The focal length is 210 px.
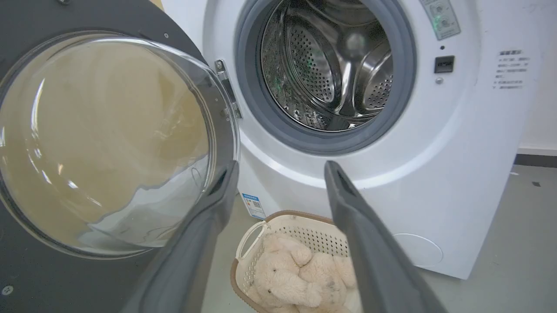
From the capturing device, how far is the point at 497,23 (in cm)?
21.7

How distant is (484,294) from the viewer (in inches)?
16.81

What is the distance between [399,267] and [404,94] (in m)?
0.332

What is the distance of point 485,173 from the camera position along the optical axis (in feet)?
1.007

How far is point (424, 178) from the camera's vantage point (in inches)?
14.19

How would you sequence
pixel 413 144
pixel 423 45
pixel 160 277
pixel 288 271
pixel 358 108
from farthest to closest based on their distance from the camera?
1. pixel 358 108
2. pixel 288 271
3. pixel 413 144
4. pixel 423 45
5. pixel 160 277

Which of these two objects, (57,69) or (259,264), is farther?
(259,264)

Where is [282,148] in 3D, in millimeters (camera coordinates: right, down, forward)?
(12, -17, 518)

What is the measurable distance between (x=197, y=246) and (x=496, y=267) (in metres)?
0.706

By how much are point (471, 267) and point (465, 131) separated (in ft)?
1.046

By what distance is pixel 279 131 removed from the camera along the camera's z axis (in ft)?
1.634

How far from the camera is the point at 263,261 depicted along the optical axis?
1.554ft

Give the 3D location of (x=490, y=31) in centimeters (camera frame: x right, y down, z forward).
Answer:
(24.1, -14.2, 22.4)

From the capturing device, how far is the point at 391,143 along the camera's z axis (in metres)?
0.375

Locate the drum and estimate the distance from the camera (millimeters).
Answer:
(331,65), 713 millimeters

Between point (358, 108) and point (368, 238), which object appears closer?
point (368, 238)

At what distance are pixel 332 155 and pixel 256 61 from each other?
26.3 cm

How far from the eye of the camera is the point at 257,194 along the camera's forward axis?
652mm
